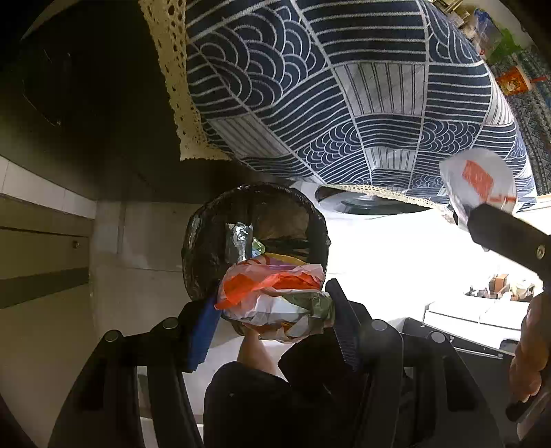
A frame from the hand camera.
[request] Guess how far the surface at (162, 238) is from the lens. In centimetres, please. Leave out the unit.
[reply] 75.4
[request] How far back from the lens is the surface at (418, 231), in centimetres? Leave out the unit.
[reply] 108.3
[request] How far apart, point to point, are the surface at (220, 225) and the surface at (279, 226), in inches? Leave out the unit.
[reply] 4.9
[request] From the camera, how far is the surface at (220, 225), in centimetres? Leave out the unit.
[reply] 38.8
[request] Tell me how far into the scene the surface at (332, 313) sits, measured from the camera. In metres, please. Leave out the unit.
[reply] 0.091
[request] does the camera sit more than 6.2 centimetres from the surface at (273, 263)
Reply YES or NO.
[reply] YES
